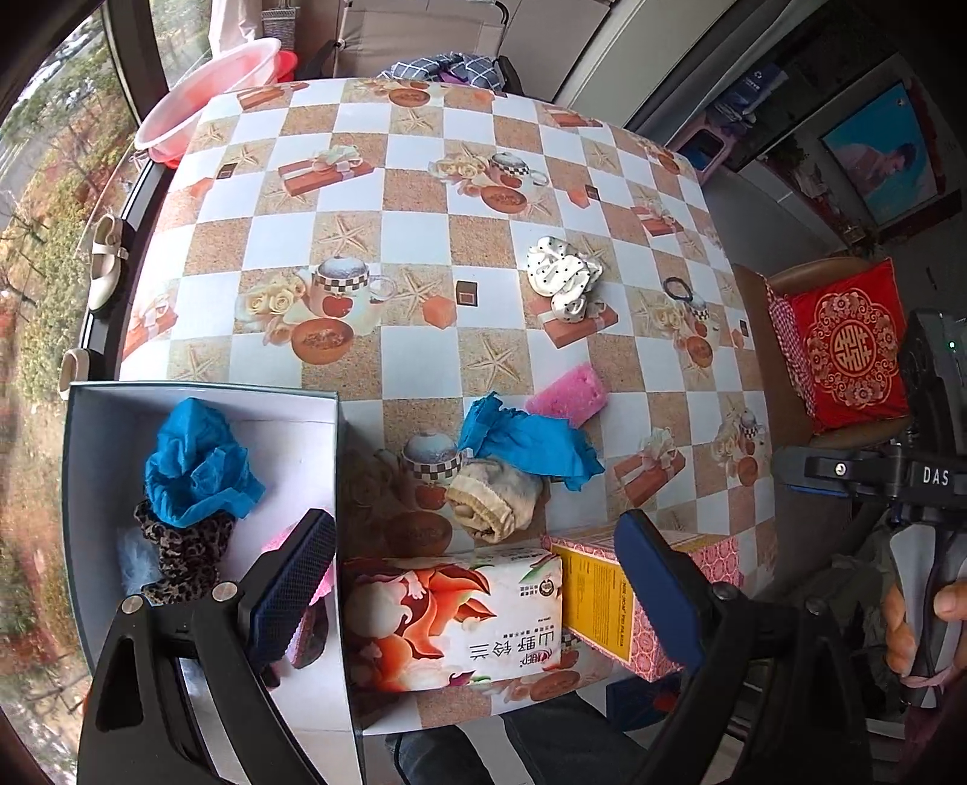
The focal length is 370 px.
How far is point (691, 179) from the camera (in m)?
0.47
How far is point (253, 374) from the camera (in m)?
0.26
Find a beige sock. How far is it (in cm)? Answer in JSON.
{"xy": [496, 502], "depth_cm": 25.1}
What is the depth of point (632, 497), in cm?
33.7
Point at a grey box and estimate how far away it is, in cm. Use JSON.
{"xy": [203, 392], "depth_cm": 17.8}
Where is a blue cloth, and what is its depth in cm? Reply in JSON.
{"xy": [194, 465], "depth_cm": 19.5}
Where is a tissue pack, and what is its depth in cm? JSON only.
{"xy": [454, 616], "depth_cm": 21.2}
